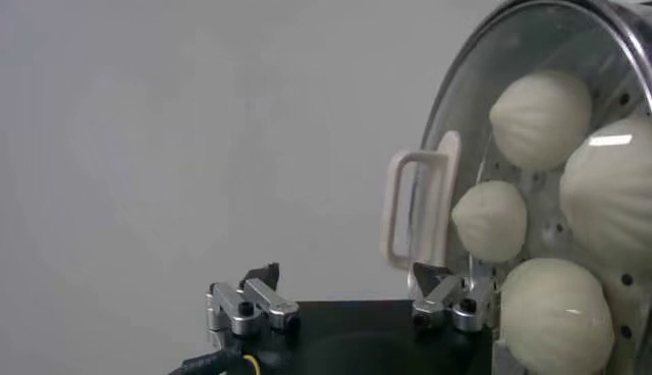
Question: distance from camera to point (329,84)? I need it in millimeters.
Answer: About 564 mm

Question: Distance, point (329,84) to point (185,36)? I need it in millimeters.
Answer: About 245 mm

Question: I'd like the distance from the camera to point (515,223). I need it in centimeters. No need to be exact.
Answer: About 28 cm

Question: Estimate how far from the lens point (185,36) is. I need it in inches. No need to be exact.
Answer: About 21 in

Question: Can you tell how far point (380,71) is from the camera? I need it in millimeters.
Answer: About 567 mm

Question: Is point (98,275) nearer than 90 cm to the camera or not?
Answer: Yes

